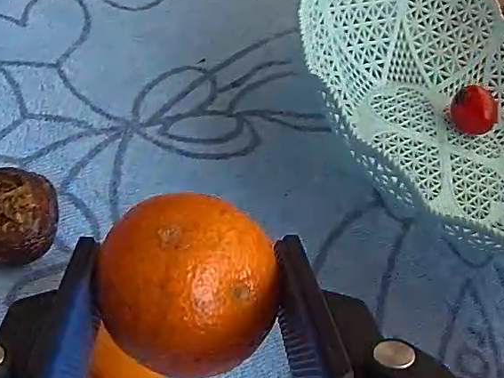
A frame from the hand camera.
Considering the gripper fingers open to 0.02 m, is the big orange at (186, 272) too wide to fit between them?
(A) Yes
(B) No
(A) Yes
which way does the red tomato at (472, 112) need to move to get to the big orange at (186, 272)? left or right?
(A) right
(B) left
(B) left
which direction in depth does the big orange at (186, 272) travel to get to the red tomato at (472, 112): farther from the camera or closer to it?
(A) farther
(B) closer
(A) farther
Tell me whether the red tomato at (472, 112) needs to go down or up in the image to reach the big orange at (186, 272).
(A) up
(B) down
(B) down
